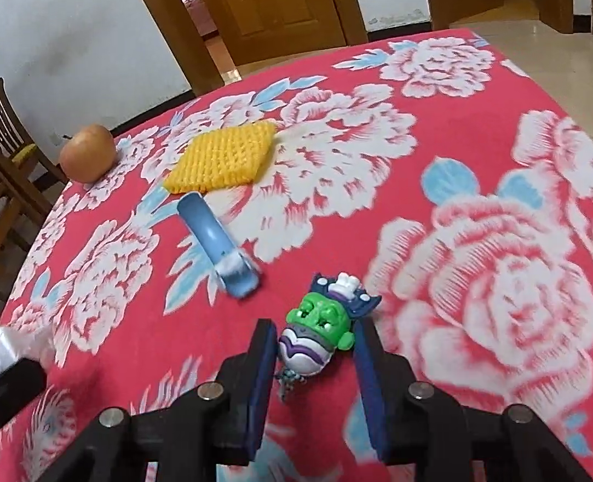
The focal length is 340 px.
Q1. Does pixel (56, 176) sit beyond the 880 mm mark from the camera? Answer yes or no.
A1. Yes.

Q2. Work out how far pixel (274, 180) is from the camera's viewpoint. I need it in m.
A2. Maybe 0.218 m.

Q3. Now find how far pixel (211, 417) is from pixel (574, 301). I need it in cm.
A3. 14.5 cm

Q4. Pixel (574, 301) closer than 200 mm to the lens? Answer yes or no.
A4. Yes.

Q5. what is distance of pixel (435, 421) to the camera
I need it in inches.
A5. 2.5 in, roughly.

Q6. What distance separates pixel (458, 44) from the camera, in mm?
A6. Around 271 mm.

